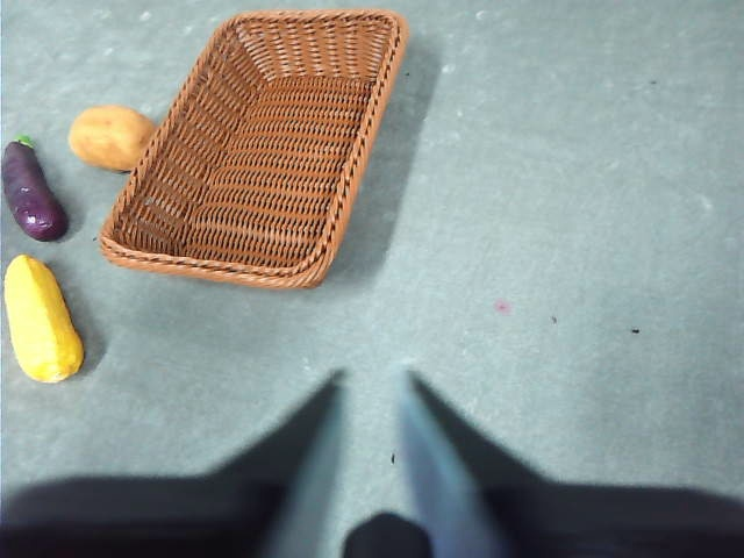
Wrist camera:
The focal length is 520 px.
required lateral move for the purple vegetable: Left.
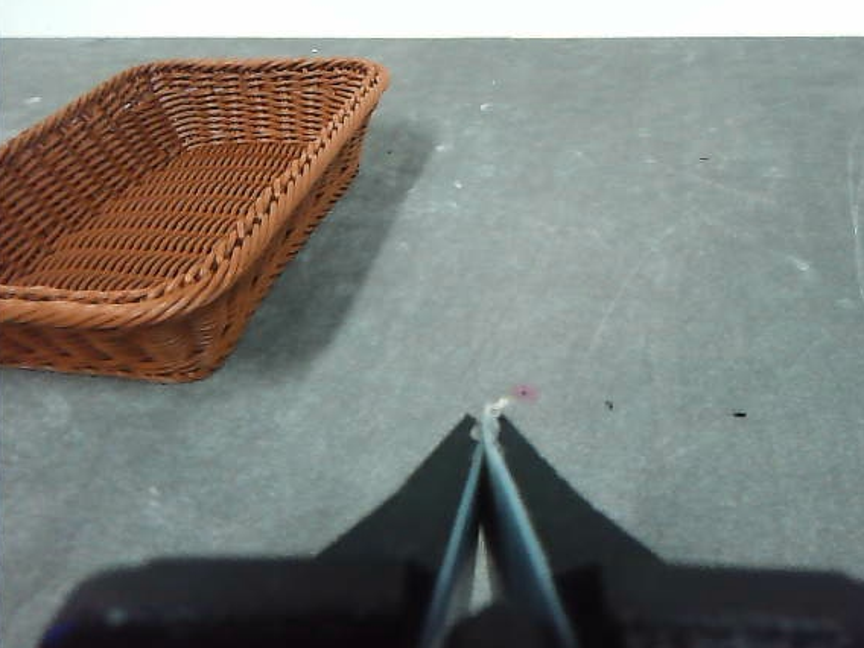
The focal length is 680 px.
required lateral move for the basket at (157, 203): Left.
